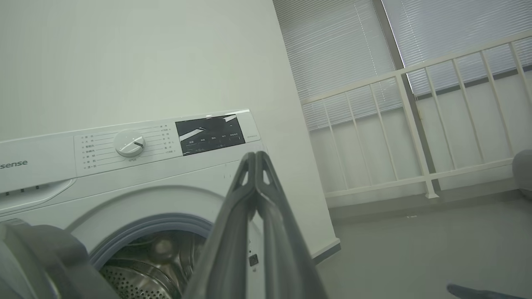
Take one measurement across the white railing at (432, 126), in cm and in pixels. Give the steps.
Physical size ≈ 95.5 cm
Opposite edges: (414, 65), (447, 176)
Size in pixels = √((447 - 414)² + (176 - 65)²) = 116 px
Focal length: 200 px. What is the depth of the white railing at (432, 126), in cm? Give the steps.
Depth = focal length × physical size / size in pixels = 200 × 95.5 / 116 = 164.7 cm
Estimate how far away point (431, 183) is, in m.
1.677
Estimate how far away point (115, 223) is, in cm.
39.1
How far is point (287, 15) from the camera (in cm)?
192.2
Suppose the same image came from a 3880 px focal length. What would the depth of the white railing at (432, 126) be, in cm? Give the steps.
Depth = focal length × physical size / size in pixels = 3880 × 95.5 / 116 = 3194.3 cm
